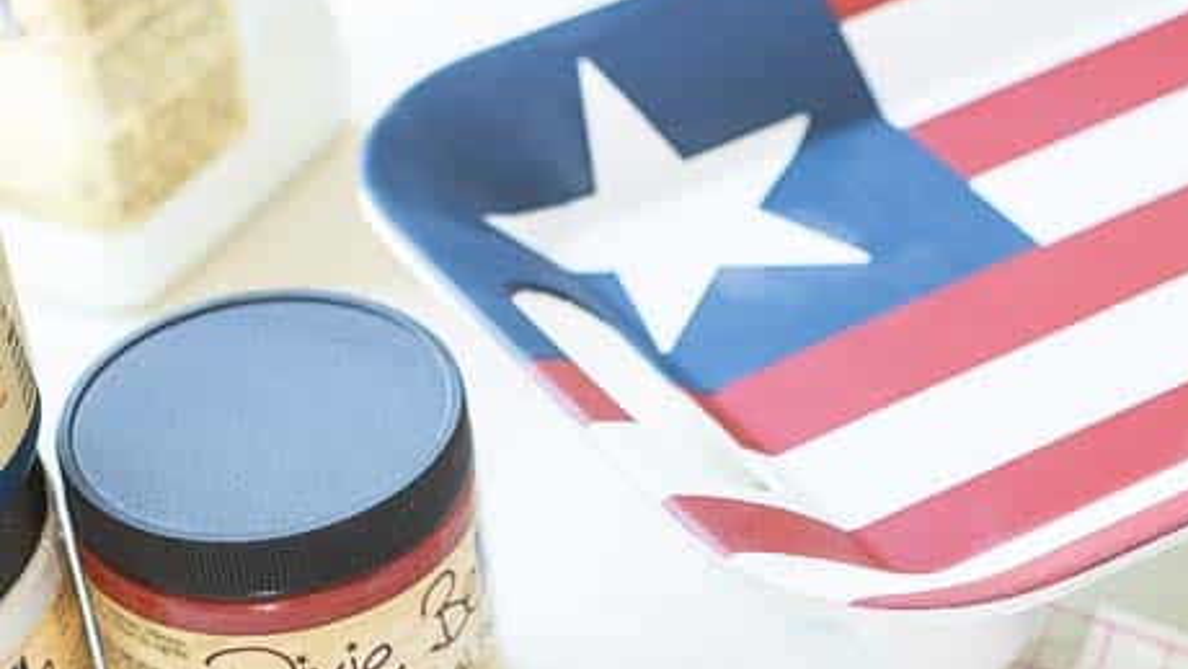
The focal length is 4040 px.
the black jar lid at 267,445_width	3 in
the dixie belle paint jar at 287,574 depth	27 in
